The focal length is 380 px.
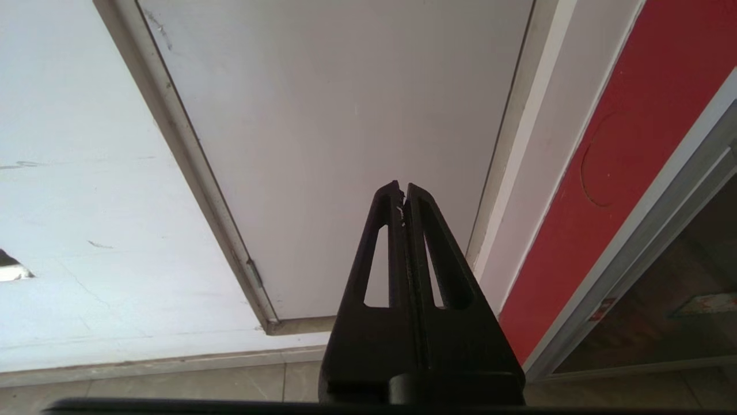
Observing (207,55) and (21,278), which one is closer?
(207,55)

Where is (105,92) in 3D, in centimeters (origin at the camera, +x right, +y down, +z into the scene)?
(-39.0, -17.6, 54.0)

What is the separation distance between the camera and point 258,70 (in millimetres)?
543

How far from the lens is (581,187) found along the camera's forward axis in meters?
0.61

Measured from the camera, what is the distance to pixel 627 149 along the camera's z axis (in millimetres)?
499

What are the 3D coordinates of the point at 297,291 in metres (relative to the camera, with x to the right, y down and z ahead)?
(-0.199, 0.210, 0.997)

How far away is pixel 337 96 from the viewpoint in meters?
0.58

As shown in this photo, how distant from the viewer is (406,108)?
59.8cm

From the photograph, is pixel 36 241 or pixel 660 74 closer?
pixel 660 74

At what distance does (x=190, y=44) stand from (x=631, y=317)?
0.90 metres

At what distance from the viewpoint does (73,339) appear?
1.09 m

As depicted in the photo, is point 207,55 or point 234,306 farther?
point 234,306

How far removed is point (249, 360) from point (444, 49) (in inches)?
42.57

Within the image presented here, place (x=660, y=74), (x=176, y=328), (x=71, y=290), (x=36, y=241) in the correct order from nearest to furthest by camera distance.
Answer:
1. (x=660, y=74)
2. (x=36, y=241)
3. (x=71, y=290)
4. (x=176, y=328)

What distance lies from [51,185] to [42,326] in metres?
0.61

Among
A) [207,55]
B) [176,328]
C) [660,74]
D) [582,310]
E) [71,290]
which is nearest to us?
[660,74]

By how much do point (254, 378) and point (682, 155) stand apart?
120.7cm

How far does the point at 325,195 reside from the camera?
28.89 inches

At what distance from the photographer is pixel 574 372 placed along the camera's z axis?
3.082 feet

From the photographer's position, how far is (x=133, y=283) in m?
0.89

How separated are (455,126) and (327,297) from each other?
603 millimetres

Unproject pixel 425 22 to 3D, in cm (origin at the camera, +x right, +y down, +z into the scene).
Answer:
(7.2, -25.6, 50.3)

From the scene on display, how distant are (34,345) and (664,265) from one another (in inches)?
62.77
